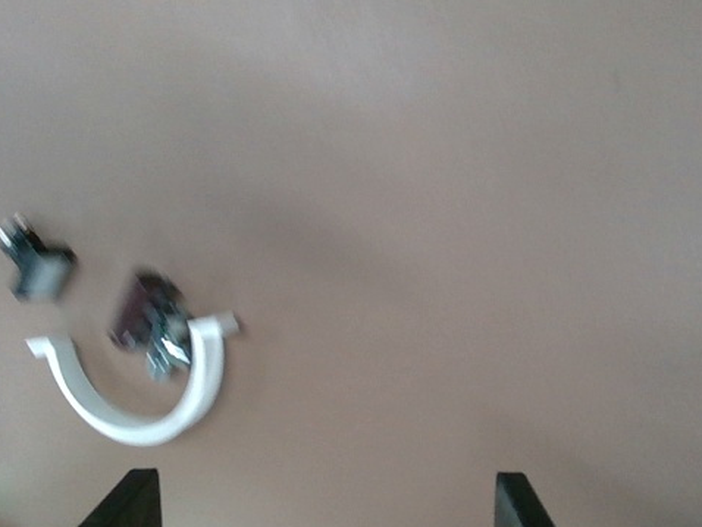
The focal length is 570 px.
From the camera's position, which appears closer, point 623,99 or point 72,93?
point 623,99

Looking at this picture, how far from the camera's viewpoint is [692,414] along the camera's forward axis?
33.7 centimetres

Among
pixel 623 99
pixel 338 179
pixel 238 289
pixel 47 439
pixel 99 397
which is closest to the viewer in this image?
pixel 623 99

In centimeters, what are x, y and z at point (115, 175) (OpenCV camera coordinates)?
(-18.8, -7.0, 46.1)

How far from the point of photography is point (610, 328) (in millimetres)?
347

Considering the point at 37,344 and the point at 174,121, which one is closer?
the point at 174,121

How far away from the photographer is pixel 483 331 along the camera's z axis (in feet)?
1.23

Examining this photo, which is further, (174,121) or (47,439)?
(47,439)

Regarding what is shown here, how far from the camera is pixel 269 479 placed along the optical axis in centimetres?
45.0

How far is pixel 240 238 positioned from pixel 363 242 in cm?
9.7

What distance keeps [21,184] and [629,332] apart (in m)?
0.49

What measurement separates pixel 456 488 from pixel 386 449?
0.182 feet

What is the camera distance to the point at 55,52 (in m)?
0.47

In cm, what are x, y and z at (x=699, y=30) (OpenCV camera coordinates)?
(19.1, -12.8, 31.1)

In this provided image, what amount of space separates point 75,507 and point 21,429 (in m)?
0.09

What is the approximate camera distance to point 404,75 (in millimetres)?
371

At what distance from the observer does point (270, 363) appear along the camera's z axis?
1.424ft

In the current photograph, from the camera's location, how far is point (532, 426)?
372 millimetres

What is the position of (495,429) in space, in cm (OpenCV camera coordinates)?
(9.9, 11.3, 38.1)

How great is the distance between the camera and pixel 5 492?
561mm

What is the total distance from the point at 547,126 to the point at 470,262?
0.10 m

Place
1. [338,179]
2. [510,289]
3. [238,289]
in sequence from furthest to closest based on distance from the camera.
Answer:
[238,289] → [338,179] → [510,289]

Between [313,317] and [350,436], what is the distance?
0.09m
